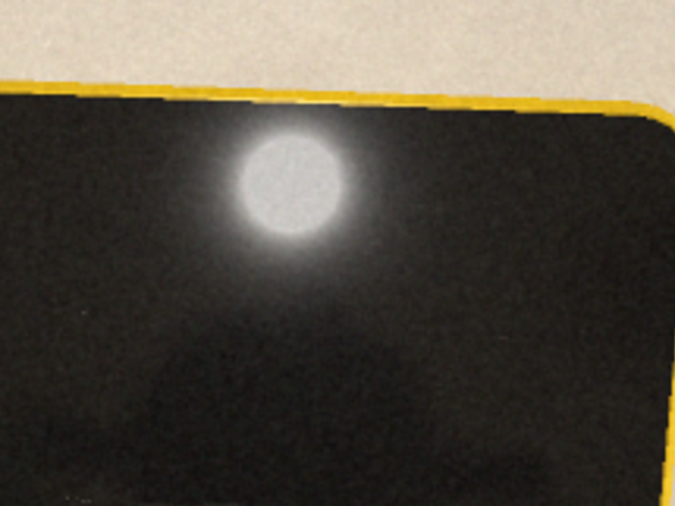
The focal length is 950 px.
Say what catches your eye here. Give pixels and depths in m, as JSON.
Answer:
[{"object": "phone", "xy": [215, 315], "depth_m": 0.142}]

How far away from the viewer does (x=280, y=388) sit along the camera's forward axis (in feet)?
0.47

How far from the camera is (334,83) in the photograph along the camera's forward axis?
0.15 meters

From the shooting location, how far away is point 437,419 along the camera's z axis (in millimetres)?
144

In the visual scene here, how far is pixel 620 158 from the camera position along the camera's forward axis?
0.14 m

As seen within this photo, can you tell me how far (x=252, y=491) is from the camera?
0.14m

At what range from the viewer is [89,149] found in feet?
0.46

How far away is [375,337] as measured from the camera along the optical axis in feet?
0.47

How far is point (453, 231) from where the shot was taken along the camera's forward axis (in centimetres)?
14.2
